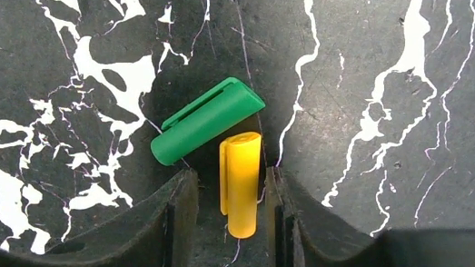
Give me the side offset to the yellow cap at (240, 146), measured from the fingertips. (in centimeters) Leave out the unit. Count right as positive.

0.4

